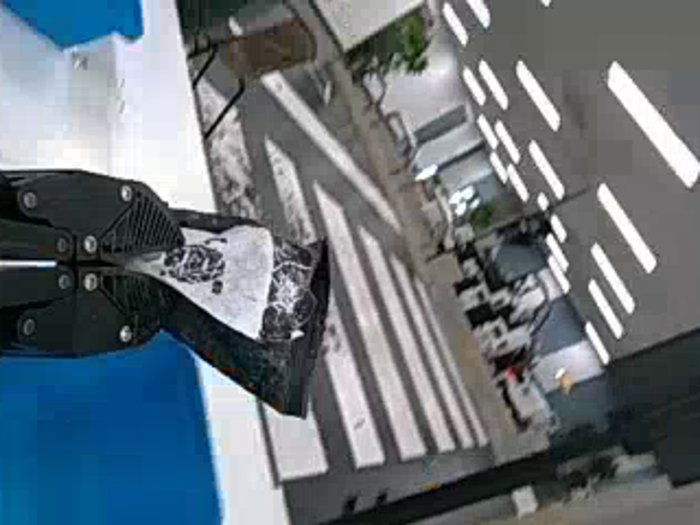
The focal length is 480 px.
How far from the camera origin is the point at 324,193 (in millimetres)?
4169

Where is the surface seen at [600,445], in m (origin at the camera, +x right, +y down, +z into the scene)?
(0.621, 0.455, 1.199)

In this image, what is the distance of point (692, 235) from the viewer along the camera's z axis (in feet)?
12.854

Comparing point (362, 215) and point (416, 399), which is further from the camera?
point (362, 215)

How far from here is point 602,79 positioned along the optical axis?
167.68 inches

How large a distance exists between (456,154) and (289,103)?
11.178ft

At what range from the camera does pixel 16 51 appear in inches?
15.22

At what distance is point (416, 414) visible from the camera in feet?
12.076

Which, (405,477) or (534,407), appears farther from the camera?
(534,407)

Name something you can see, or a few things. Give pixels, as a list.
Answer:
- packet (235, 283)

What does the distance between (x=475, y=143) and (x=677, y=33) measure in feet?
12.882

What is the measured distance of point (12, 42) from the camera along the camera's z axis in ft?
1.270

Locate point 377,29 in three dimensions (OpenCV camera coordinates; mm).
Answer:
(419, -3664, 7435)

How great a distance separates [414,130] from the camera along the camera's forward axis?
7293mm

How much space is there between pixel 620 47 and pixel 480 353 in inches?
161.67

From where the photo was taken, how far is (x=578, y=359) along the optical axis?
6.375 meters

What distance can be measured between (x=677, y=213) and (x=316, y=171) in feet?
9.990

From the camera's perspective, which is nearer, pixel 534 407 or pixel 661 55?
pixel 661 55
